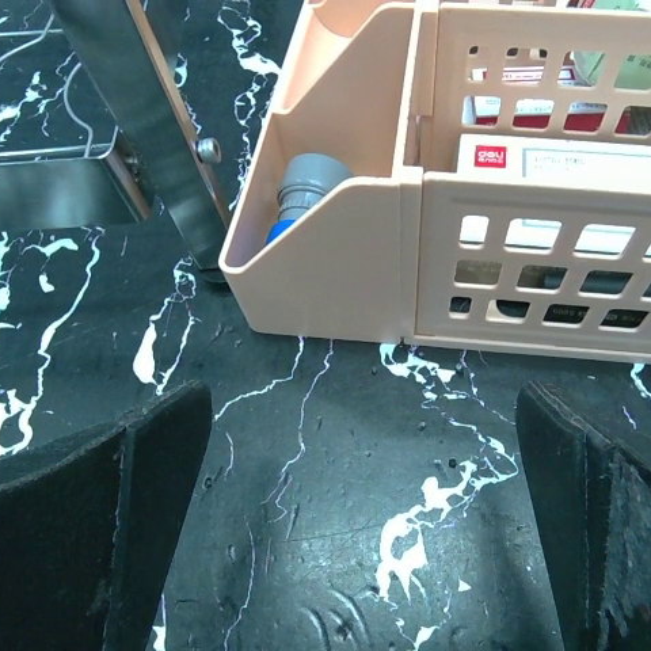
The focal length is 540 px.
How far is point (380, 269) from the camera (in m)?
0.17
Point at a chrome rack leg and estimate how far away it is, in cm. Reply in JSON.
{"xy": [110, 34], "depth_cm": 14.0}
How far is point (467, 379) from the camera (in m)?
0.21
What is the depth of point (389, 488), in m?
0.19
